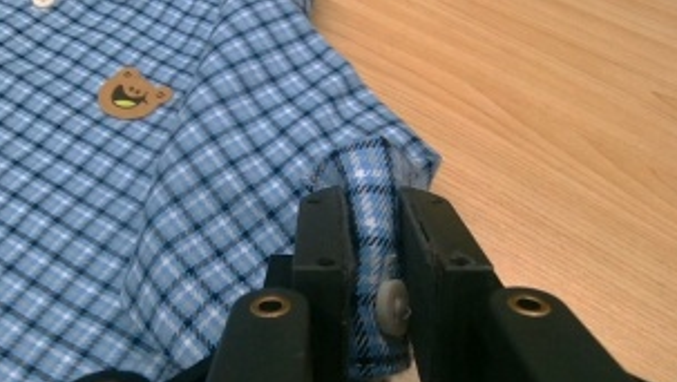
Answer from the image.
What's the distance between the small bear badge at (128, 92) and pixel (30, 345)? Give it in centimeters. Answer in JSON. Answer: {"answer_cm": 10.8}
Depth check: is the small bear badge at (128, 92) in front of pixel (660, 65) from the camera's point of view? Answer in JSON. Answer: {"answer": true}
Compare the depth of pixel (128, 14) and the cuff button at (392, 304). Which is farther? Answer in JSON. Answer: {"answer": "pixel (128, 14)"}
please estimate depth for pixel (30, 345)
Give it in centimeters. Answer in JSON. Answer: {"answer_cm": 15.1}
